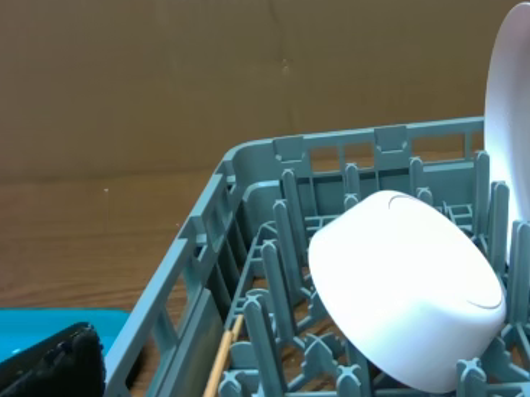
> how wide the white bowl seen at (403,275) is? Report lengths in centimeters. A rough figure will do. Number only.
10
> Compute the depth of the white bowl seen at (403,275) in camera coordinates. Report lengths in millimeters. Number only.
228
